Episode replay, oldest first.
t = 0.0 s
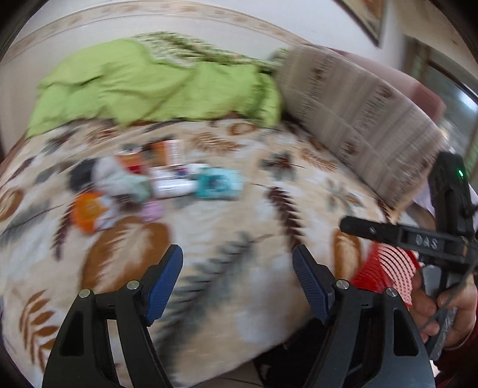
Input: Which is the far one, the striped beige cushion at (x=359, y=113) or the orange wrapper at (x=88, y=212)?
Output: striped beige cushion
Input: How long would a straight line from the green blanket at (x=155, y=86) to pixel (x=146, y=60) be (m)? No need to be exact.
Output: 0.14
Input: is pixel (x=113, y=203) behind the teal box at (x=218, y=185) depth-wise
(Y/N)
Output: N.
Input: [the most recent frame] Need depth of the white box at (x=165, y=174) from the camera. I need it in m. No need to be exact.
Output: 0.30
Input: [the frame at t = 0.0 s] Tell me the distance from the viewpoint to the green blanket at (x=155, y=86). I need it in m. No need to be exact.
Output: 0.48
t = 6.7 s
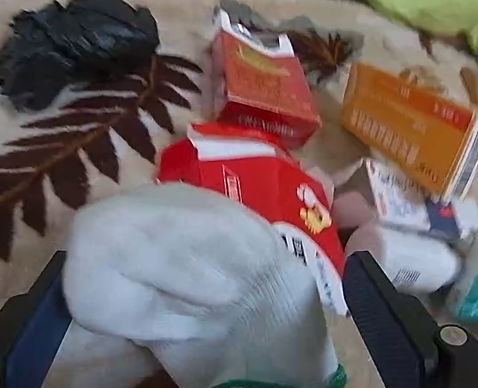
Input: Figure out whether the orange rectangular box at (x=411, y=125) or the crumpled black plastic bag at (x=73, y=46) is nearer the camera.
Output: crumpled black plastic bag
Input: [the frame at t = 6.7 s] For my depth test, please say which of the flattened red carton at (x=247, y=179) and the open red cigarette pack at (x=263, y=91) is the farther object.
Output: open red cigarette pack
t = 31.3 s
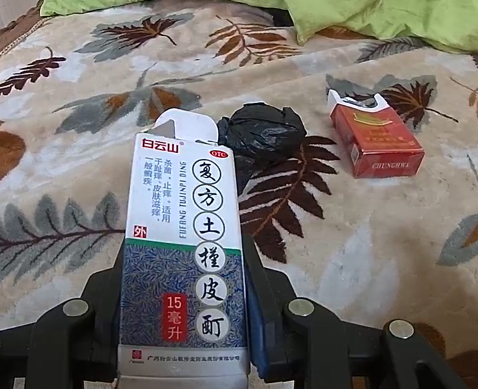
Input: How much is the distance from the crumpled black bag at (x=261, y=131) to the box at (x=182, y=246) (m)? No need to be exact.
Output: 0.14
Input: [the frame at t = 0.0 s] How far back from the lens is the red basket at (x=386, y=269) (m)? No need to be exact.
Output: 0.25
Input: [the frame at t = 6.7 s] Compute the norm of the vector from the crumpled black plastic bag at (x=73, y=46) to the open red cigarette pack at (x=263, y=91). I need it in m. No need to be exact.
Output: 0.10
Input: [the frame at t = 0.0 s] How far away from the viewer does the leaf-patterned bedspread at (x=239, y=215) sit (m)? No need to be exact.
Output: 0.30
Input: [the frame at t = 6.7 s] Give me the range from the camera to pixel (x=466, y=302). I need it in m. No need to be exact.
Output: 0.18
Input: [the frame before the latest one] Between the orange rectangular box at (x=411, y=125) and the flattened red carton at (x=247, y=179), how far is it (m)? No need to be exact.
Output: 0.10
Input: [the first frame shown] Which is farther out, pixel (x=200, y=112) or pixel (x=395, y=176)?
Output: pixel (x=200, y=112)
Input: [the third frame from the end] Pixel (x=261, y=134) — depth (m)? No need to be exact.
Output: 0.63
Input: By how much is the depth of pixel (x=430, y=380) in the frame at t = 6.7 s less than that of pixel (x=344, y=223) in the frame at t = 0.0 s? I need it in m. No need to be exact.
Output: 0.10
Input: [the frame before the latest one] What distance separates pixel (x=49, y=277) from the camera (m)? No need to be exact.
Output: 0.09
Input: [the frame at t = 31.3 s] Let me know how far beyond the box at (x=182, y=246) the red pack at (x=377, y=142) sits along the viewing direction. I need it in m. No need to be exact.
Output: 0.14
